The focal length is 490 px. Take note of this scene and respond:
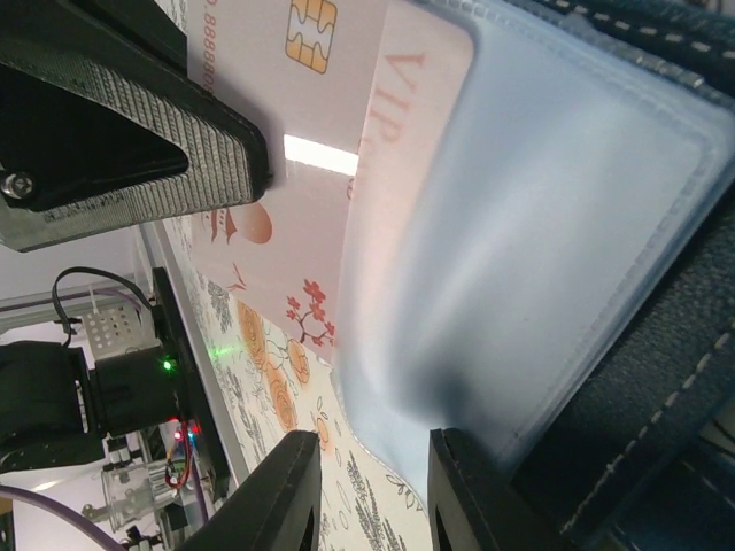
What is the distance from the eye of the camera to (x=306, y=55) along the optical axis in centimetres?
8.5

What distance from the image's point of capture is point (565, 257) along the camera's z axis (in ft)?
0.208

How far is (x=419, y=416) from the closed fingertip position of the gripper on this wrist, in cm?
1.0

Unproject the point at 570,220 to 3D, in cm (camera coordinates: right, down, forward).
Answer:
(2.5, -0.7, 6.2)

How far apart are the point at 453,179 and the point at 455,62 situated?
1.6 centimetres

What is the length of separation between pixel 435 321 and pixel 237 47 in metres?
0.062

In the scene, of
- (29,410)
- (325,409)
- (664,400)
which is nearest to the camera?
(664,400)

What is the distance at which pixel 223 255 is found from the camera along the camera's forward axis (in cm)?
12.6

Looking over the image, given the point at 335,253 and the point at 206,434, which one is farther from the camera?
the point at 206,434

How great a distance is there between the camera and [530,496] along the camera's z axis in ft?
0.267

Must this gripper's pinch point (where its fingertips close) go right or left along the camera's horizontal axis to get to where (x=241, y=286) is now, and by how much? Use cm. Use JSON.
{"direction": "left", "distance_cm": 3.6}

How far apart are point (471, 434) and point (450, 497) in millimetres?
16

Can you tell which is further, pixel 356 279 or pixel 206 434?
pixel 206 434

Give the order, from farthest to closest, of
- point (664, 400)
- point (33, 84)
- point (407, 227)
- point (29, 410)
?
1. point (29, 410)
2. point (33, 84)
3. point (407, 227)
4. point (664, 400)

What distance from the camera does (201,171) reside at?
102mm

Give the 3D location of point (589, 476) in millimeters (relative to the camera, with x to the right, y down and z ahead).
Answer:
(32, 29, 70)

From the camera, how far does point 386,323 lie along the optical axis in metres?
0.095

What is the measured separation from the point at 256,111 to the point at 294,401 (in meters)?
0.126

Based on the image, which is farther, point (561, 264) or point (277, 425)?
point (277, 425)

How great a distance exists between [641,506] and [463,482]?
0.077 ft

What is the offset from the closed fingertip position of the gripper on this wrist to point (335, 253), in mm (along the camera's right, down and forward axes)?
(-9, -39, 9)

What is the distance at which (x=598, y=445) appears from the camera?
0.221ft

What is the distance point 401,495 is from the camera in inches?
5.05

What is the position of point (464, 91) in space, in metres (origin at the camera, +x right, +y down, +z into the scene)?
(0.013, -0.025, 0.068)

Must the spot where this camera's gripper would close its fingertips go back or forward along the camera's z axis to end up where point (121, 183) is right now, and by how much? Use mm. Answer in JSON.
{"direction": "forward", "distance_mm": 20}

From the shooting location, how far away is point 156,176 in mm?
109

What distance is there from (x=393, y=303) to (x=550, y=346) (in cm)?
3.1
